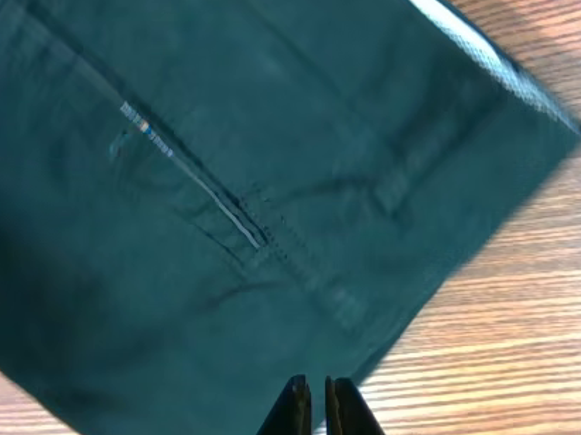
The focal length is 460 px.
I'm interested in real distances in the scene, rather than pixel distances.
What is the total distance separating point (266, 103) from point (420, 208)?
0.08m

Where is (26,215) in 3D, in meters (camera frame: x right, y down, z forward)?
(-0.126, -0.001, 0.229)

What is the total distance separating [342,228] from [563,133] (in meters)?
0.10

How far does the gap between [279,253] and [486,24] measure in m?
0.12

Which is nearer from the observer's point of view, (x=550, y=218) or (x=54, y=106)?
(x=550, y=218)

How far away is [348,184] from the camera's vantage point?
0.627ft

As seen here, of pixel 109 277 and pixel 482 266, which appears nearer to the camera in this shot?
pixel 482 266

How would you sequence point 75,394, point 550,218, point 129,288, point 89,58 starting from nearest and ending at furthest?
point 550,218 < point 89,58 < point 129,288 < point 75,394

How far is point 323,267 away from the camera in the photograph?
0.662ft

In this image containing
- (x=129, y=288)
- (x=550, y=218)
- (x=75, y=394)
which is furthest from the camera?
(x=75, y=394)

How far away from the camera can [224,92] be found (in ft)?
0.63

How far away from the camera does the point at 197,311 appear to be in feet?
0.72

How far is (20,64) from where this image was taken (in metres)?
0.21

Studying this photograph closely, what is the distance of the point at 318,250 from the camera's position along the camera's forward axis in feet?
0.66

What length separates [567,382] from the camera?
0.20 metres

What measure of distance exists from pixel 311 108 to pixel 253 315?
0.10m

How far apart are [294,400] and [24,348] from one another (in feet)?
0.75

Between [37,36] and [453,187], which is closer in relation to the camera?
[453,187]

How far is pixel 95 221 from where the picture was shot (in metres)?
0.22

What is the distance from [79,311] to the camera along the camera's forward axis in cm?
23.6

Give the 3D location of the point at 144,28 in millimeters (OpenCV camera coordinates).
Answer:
(-59, -77, 193)

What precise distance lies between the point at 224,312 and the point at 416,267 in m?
0.09

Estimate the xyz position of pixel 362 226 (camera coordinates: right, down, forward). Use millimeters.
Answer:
(31, 4, 195)
